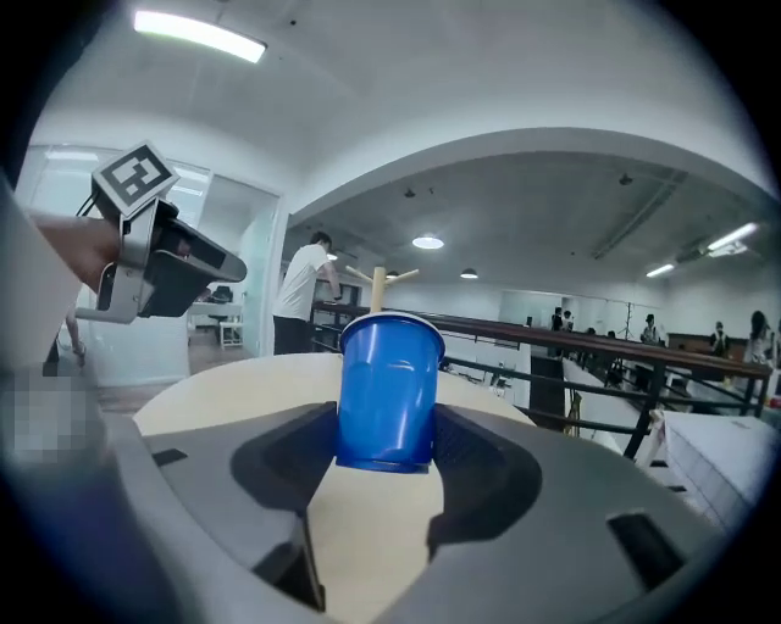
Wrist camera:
The estimated width of the blue cup is 6 cm.
Ranking the blue cup and the mug tree by depth, the farther comes out as the mug tree.
